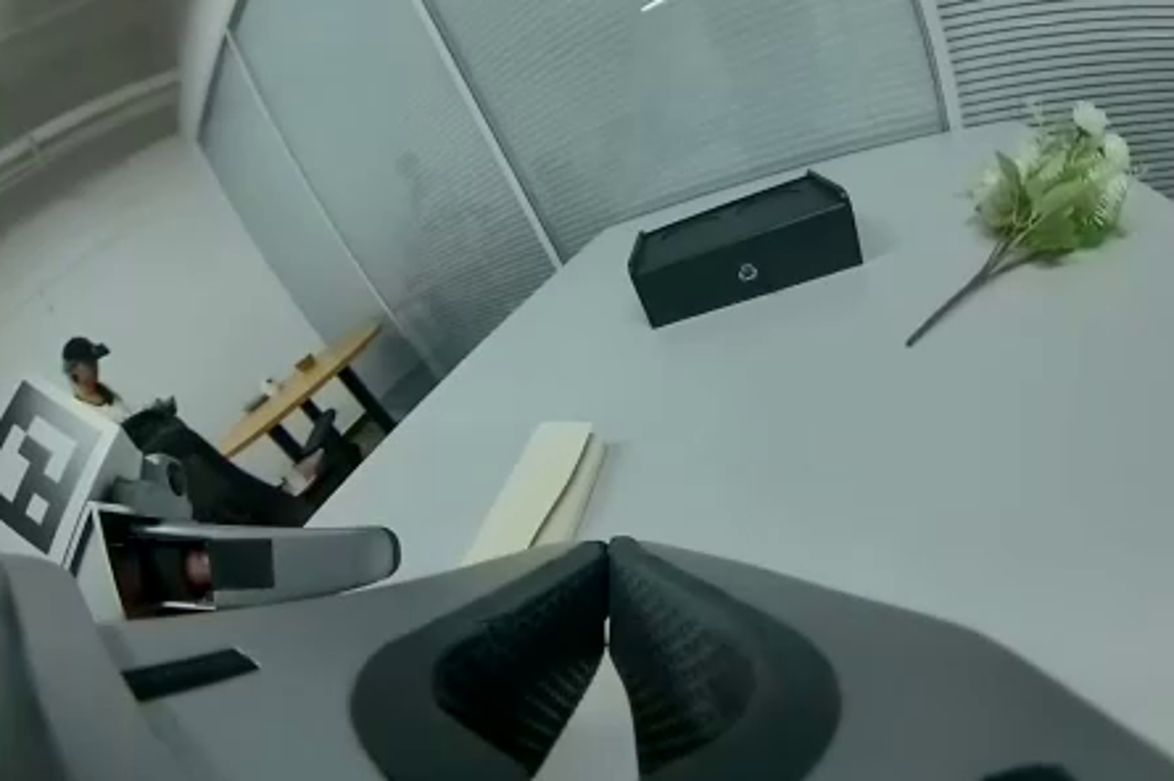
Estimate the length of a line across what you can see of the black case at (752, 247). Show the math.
Actual size ≈ 24.4 cm
Edges: (636, 289), (853, 212)
Apparent size = √((853 - 636)² + (289 - 212)²) = 230 px
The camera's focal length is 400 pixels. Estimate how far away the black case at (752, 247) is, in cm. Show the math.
Distance from the camera = focal length × actual size / apparent size = 400 × 24.4 / 230 = 42.4 cm
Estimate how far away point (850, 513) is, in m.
0.189
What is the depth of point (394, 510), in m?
0.386
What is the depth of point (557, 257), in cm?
125.8
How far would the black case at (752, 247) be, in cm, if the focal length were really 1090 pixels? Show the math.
Distance from the camera = focal length × actual size / apparent size = 1090 × 24.4 / 230 = 115.6 cm
